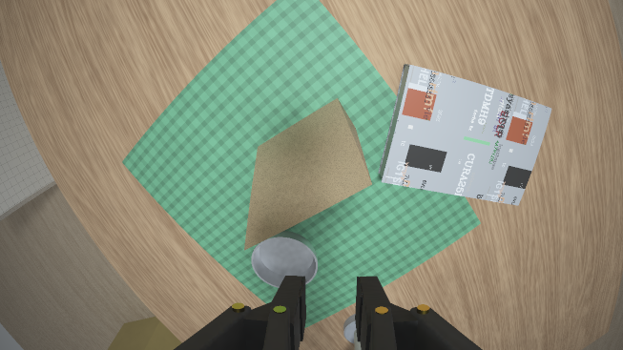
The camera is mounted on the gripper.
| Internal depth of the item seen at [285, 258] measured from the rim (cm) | 2.7 |
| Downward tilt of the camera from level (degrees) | 67 |
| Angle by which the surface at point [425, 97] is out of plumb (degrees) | 90 |
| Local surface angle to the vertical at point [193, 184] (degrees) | 90 |
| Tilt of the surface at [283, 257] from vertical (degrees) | 90 |
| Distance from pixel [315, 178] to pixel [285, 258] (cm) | 26.7 |
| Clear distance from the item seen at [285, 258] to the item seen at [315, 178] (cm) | 9.5 |
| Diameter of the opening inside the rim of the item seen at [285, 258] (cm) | 10.6 |
